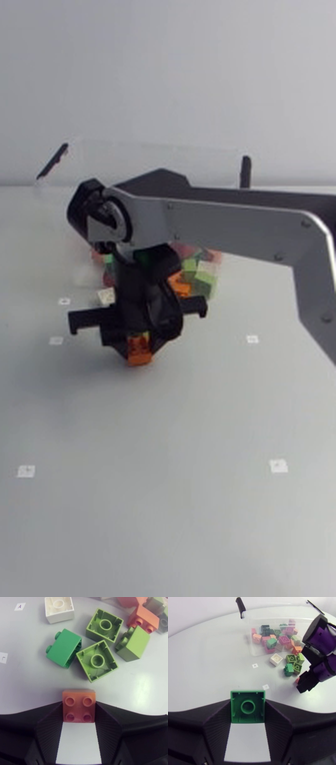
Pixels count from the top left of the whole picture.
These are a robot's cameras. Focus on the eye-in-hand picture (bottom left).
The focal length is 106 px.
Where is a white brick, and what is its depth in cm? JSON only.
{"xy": [59, 608], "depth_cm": 10.0}
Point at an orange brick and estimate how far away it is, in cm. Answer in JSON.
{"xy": [78, 705], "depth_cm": 9.3}
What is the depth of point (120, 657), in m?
0.121
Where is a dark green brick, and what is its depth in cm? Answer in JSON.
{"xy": [63, 648], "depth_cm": 9.0}
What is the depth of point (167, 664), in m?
0.120
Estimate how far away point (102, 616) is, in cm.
10.5
